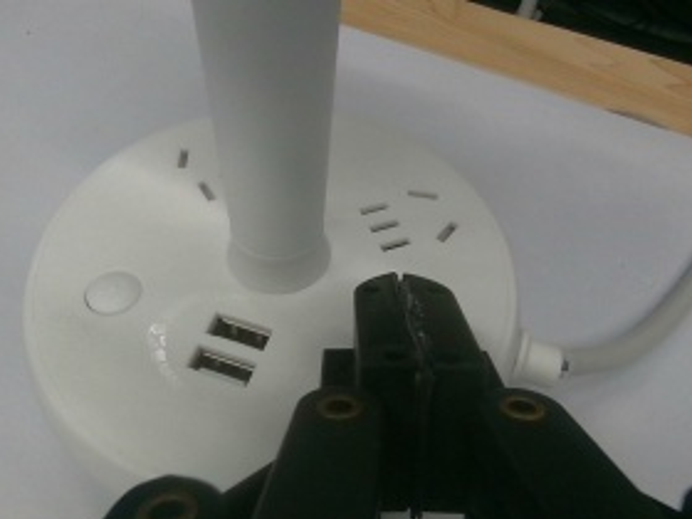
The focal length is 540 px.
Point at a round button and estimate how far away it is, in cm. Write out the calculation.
Pixel: (112, 292)
Edges: (85, 294), (139, 294)
Size in pixels = 139 - 85 = 54 px
Actual size ≈ 1.2 cm
Depth = focal length · actual size / size in pixels = 540 · 1.2 / 54 = 12.0 cm
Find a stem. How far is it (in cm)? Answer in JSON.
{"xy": [270, 137], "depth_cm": 9.0}
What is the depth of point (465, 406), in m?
0.076
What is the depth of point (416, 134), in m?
0.206
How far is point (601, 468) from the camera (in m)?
0.061
